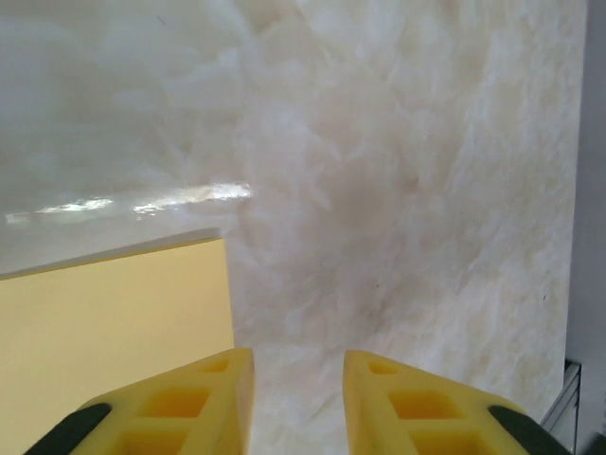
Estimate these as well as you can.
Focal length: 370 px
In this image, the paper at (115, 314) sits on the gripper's left.
